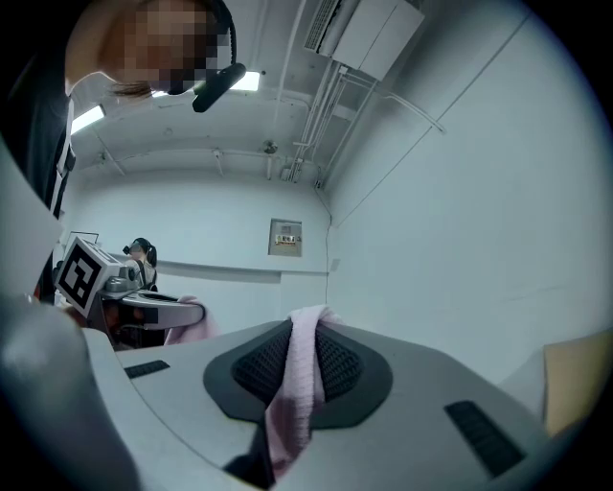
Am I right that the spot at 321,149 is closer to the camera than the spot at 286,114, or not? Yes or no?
no
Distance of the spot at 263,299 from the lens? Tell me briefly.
It's 1.81 meters away.
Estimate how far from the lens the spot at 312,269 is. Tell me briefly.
2.00 meters.
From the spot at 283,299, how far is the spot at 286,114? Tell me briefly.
They're about 2.37 meters apart.
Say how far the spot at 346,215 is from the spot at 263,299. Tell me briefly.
Looks like 1.58 meters.
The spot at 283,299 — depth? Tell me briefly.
I'd say 1.82 meters.
